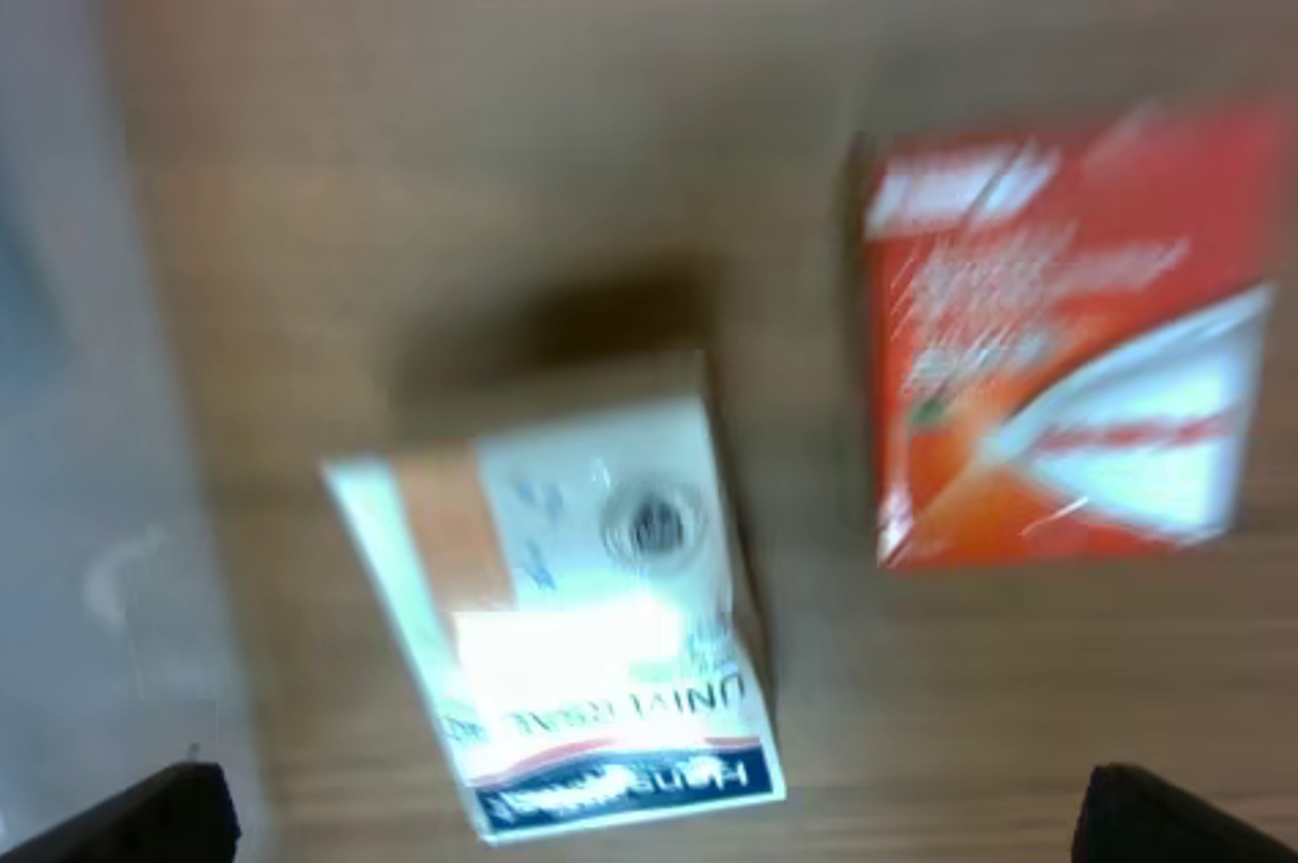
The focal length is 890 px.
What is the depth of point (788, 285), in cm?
19.0
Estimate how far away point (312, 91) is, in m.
0.177
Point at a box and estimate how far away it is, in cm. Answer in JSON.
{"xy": [1067, 247], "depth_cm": 15.5}
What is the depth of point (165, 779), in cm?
8.6
